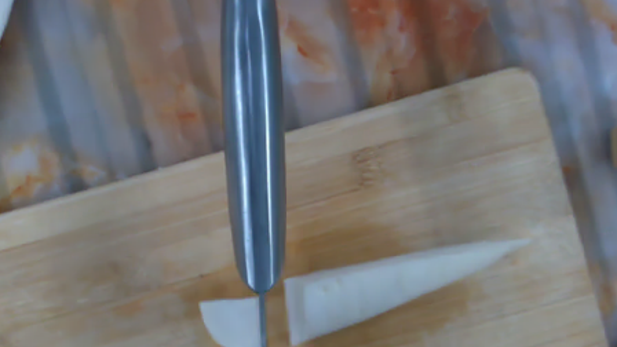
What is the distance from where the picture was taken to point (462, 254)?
0.31 meters

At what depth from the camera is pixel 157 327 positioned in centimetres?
31.4

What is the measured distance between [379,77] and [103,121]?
0.491 ft

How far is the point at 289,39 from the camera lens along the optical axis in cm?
33.7

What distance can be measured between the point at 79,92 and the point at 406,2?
181mm

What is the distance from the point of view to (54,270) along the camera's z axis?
312 mm

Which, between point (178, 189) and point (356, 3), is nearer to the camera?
point (178, 189)

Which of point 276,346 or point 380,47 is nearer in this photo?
point 276,346

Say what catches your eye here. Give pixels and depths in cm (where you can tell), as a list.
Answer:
- knife (252, 132)
- white radish (395, 291): 30.1 cm
- cutting board (72, 311): 31.2 cm

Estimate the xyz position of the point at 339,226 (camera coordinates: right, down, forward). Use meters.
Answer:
(0.016, 0.027, 0.320)

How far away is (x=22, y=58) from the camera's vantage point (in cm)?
33.0

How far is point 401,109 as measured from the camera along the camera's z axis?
32.3 centimetres

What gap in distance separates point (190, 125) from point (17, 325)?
13.8 cm

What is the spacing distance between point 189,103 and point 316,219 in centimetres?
9.3

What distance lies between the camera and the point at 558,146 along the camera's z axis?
343mm

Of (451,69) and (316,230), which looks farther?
(451,69)

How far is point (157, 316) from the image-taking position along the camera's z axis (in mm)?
314

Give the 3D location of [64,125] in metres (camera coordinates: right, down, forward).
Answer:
(-0.132, -0.026, 0.330)
